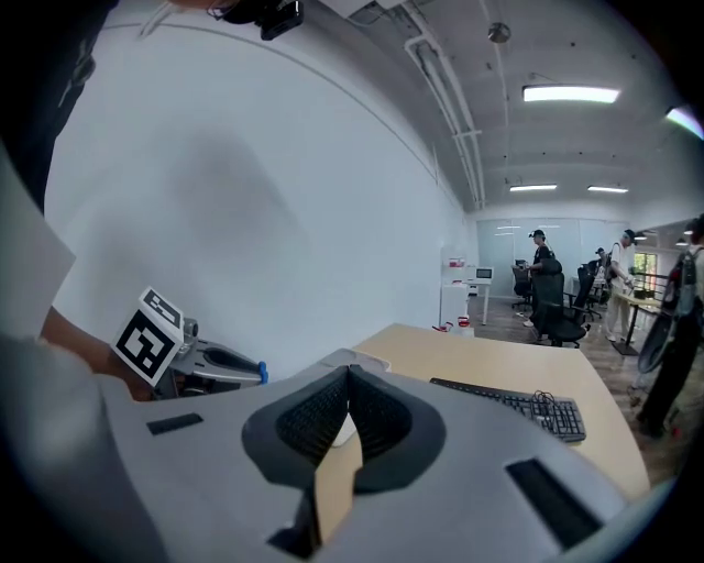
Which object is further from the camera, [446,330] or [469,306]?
[469,306]

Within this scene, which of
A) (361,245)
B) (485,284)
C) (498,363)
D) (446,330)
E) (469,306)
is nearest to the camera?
(498,363)

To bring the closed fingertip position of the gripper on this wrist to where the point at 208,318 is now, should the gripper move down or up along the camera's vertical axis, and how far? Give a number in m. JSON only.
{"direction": "down", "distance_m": 0.029}

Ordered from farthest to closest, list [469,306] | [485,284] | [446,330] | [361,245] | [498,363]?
[469,306]
[485,284]
[446,330]
[361,245]
[498,363]

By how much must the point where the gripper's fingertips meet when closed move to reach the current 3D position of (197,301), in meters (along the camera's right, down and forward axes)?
(-0.358, -0.012, 0.201)

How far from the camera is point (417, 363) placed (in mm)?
556

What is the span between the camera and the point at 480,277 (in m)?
2.490

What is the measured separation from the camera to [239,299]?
38.5 centimetres

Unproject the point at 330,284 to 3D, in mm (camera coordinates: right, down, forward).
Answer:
(-84, -1, 621)

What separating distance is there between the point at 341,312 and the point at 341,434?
0.437 meters

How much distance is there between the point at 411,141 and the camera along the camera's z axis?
1.230 metres

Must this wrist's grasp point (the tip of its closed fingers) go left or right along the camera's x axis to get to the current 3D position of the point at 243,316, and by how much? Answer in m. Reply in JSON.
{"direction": "left", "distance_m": 0.283}

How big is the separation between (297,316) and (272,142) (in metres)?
0.571

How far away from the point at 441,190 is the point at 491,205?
2954 millimetres

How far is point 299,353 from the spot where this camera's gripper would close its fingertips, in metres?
0.489

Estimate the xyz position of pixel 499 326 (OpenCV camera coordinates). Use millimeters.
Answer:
(2470, 699, 2227)

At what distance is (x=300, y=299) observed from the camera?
527mm

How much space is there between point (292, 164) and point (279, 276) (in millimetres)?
376

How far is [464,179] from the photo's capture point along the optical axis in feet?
10.485

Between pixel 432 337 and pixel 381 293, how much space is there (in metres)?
0.347

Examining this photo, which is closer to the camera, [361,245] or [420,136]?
[361,245]

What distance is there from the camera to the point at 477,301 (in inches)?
147.51

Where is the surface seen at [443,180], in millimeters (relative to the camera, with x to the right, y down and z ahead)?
(1357, -1549, 2077)

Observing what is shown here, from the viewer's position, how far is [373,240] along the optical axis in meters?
0.812

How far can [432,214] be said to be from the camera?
157.0cm

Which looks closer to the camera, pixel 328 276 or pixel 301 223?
pixel 301 223

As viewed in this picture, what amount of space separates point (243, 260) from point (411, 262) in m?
1.067
